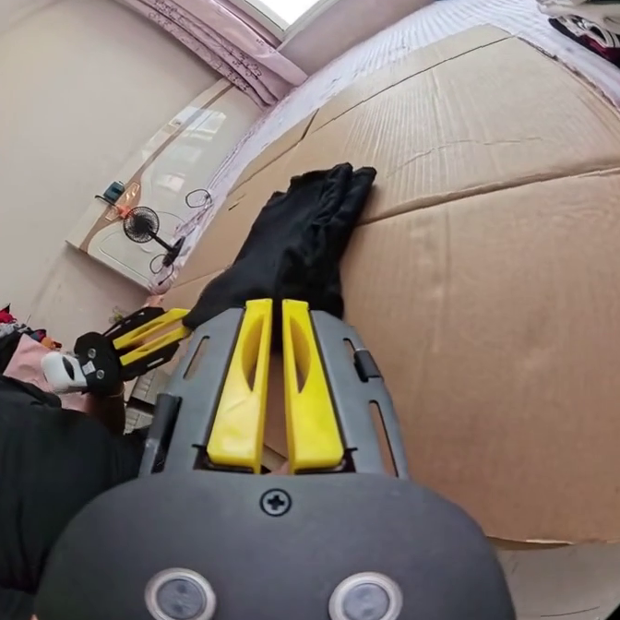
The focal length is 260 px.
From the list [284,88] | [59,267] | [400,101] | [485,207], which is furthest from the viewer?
[284,88]

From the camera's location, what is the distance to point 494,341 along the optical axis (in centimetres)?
19.4

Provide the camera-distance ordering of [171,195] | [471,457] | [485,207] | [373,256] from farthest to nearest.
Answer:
[171,195], [373,256], [485,207], [471,457]

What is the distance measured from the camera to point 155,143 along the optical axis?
185.8 cm

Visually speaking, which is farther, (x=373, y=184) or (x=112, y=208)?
(x=112, y=208)

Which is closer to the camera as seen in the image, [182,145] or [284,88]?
[182,145]

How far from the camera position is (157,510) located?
0.038m

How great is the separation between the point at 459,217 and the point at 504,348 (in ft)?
0.534

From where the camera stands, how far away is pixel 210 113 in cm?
225.4

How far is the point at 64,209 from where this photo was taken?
1.386 meters

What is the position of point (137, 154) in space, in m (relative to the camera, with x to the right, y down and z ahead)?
(-1.531, -1.427, 1.753)

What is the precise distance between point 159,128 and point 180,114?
32.2cm

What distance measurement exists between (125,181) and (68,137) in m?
0.794

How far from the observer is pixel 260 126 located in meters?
2.186

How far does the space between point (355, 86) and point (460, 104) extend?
78.1 cm

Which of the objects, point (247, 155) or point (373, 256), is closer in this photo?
point (373, 256)

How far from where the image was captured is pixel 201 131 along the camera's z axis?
7.154ft

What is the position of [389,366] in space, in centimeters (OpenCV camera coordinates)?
(8.1, 5.6, 25.2)

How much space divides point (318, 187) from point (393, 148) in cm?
17.1

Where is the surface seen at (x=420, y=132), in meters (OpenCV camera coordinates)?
(0.219, -0.329, 0.401)

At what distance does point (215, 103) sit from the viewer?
89.98 inches

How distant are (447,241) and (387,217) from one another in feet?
0.385

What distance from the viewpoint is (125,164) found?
170.1 centimetres
